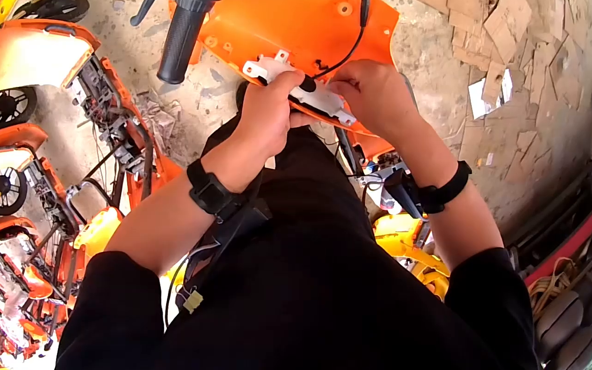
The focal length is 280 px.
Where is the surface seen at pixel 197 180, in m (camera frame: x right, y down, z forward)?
(-0.105, -0.004, 0.292)

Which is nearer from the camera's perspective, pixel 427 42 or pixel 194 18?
pixel 194 18

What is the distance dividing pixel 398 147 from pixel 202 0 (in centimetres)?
26.0

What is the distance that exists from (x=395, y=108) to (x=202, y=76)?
3.492 ft

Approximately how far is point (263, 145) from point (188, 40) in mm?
144

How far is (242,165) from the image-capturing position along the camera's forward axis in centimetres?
29.8

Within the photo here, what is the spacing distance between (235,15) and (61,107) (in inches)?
54.39

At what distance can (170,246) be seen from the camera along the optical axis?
0.291 meters

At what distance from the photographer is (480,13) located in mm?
1037

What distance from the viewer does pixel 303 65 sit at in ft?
1.277

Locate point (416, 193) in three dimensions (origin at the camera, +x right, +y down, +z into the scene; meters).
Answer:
(0.154, 0.013, 0.339)

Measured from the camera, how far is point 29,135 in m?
0.956

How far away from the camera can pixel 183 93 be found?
1.135 m

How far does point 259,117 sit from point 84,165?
1468mm

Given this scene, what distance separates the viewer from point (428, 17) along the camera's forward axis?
42.64 inches

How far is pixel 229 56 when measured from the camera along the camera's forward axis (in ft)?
1.035

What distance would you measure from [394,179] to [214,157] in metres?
0.230

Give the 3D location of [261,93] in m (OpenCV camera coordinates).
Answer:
(-0.037, -0.100, 0.301)

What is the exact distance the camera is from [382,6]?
0.290 m
